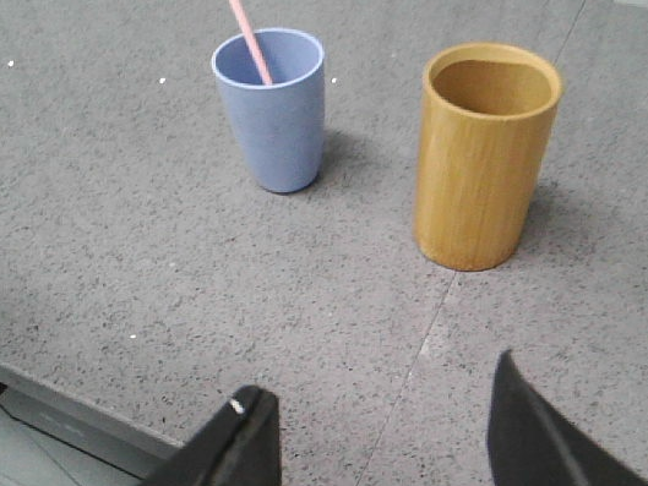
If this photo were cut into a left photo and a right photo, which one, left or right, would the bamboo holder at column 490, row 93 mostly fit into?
right

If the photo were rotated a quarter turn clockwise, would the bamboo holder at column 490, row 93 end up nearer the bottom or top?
bottom

